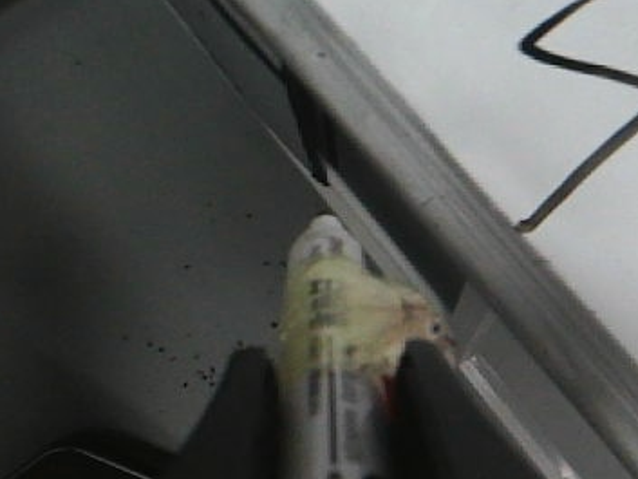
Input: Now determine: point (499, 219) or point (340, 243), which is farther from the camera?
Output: Comparing point (499, 219) with point (340, 243), the object at greater depth is point (499, 219).
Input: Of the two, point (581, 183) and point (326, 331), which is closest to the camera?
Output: Weighing point (581, 183) against point (326, 331) for camera distance, the nearer is point (326, 331).
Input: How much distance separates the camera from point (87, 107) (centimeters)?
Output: From the lens, point (87, 107) is about 124 centimetres away.
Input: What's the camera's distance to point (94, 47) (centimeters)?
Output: The range from the camera to point (94, 47) is 127 centimetres.
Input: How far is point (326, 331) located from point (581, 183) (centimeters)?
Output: Straight-line distance, point (326, 331) to point (581, 183): 12 centimetres.
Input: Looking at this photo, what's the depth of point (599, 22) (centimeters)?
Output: The estimated depth of point (599, 22) from the camera is 20 centimetres.
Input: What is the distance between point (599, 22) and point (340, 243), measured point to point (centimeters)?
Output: Point (599, 22) and point (340, 243) are 9 centimetres apart.
